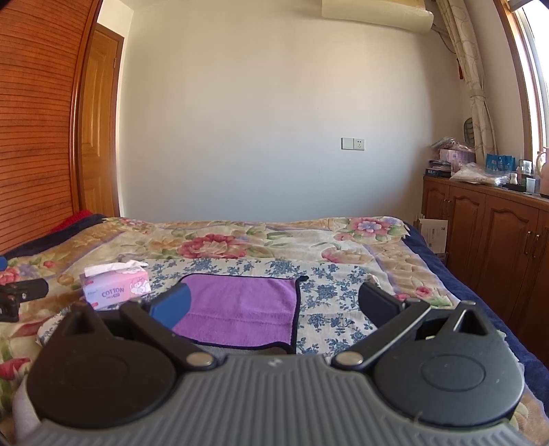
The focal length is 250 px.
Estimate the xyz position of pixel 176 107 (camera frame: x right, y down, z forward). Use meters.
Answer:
(-0.758, -0.901, 1.698)

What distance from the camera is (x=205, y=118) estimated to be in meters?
1.710

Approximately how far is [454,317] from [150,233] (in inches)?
43.48

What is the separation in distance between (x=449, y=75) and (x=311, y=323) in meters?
2.179

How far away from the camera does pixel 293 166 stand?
5.734 feet

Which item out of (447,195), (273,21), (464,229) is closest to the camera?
(464,229)

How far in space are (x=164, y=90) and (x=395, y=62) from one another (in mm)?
1802

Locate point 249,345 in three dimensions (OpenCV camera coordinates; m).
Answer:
(-0.038, 0.180, 0.349)

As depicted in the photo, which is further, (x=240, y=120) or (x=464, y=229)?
(x=240, y=120)

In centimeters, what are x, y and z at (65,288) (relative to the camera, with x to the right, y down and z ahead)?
(-56.5, 17.1, 49.3)

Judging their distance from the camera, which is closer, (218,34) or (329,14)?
(329,14)

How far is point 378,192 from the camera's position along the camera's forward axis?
1734 millimetres

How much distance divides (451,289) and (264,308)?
47.5 cm

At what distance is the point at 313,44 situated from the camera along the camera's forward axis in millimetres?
1510

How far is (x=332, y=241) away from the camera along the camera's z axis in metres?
0.906

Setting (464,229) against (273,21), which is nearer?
(464,229)

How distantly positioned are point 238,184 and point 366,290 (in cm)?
175.4

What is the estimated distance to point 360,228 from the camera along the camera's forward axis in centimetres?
100.3

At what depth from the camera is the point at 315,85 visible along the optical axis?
1.595 metres

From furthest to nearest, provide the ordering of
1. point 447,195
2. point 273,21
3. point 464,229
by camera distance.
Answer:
point 273,21 > point 447,195 > point 464,229

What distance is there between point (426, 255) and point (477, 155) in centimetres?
109.4

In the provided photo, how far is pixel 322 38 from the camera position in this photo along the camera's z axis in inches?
58.62

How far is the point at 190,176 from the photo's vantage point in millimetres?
1824
